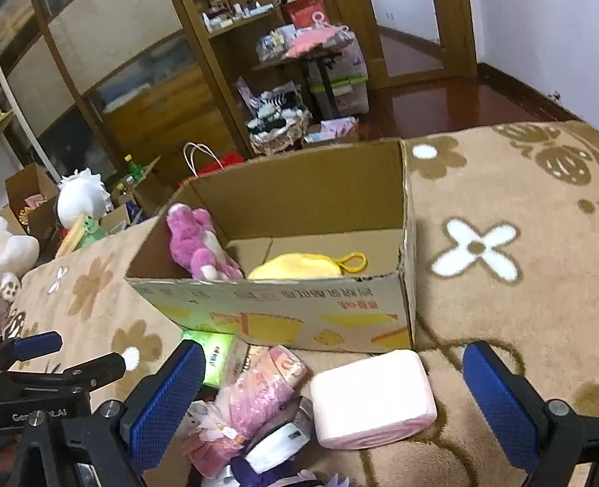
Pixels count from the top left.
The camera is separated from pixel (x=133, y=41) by 38.5 in.
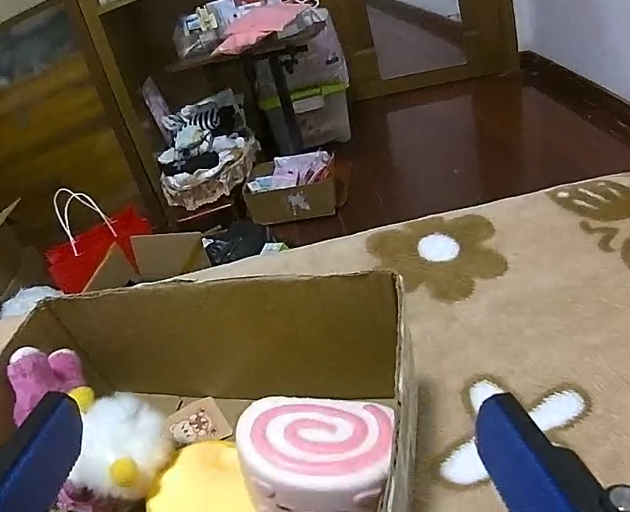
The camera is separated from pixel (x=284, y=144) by 58.3 in.
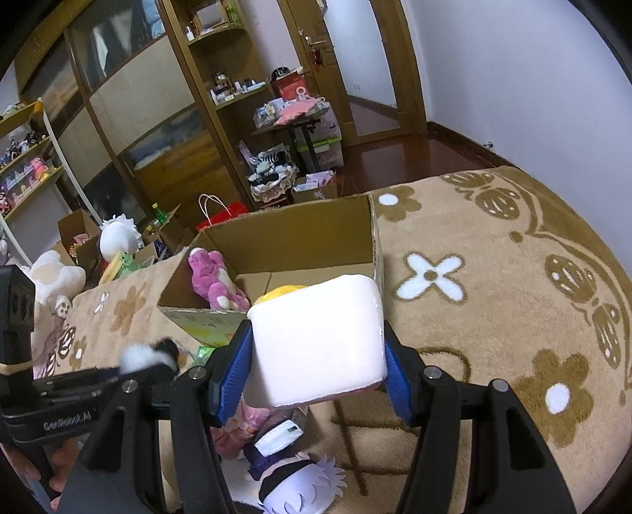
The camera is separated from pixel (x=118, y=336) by 15.3 in.
